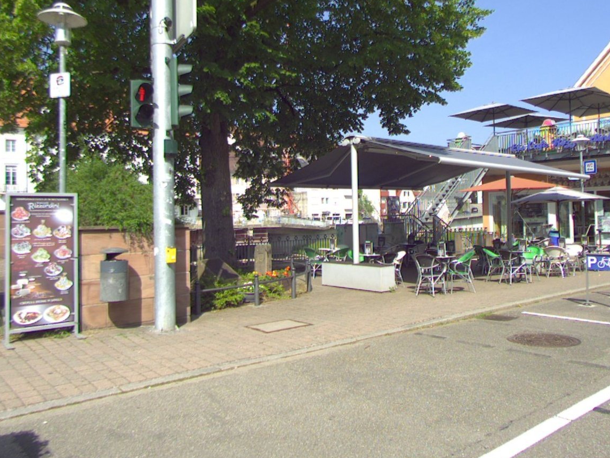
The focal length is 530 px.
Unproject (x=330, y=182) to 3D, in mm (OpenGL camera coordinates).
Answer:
(783, 1340, -15871)

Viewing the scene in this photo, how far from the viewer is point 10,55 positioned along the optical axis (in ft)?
25.4

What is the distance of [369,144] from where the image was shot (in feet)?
40.5

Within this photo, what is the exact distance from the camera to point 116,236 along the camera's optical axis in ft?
23.2

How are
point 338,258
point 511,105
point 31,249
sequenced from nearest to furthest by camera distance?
point 31,249 < point 338,258 < point 511,105

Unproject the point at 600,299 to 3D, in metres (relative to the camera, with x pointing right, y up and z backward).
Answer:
(5.30, -1.21, -9.57)

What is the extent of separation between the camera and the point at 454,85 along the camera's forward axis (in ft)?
39.7

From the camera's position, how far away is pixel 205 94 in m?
10.6

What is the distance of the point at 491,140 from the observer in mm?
22316

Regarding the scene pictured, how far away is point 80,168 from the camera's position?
27.4 ft

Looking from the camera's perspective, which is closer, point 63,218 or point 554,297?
point 63,218

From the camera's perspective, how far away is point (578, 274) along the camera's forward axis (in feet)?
46.5

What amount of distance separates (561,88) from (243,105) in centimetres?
1593

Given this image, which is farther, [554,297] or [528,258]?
[528,258]

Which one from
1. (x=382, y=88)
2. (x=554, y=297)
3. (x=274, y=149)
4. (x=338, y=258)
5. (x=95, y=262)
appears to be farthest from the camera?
(x=274, y=149)

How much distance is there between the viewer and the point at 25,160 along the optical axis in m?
13.4

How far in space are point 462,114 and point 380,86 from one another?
578 inches

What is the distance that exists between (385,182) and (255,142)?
4.88 metres

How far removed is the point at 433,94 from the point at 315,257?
5.34 meters

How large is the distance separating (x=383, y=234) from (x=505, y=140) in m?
9.78

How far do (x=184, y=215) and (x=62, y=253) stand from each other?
2.04 m

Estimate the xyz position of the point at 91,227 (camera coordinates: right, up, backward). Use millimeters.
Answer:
(-2742, 24, -6838)

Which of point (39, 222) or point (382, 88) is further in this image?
point (382, 88)
